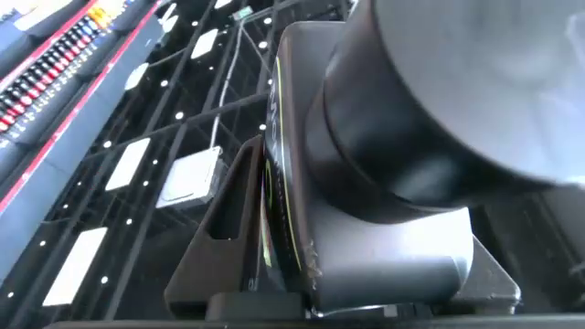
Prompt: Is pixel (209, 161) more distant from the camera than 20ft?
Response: No.

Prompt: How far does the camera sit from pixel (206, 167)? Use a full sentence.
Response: Pixel (206, 167) has a depth from the camera of 12.3ft.

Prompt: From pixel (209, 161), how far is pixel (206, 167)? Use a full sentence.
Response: The real-world distance between pixel (209, 161) and pixel (206, 167) is approximately 0.3ft.

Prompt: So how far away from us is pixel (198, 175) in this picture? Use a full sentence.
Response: Measured from the camera, pixel (198, 175) is 12.2ft away.

